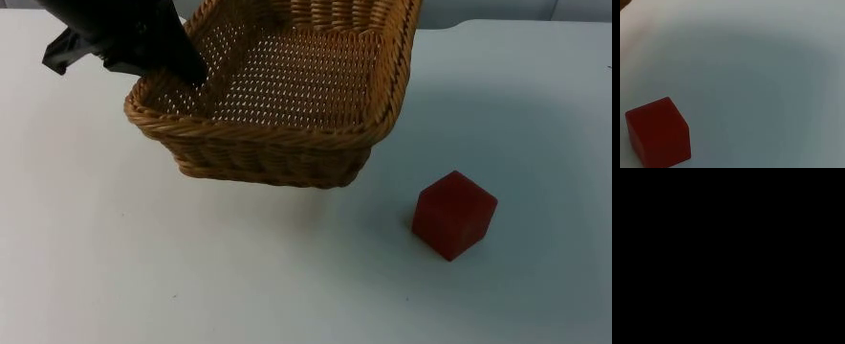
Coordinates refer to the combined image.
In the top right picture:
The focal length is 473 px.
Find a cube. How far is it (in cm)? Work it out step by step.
Location: (659, 135)
Edge pixels: (647, 104), (672, 165)
Apparent size = sqrt((672 - 647)**2 + (165 - 104)**2) = 66 px
Actual size ~ 6.9 cm
Distance = focal length * actual size / apparent size = 473 * 6.9 / 66 = 49.5 cm
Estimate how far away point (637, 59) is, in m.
0.61
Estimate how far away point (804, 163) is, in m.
0.50
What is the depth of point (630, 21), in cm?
67.1
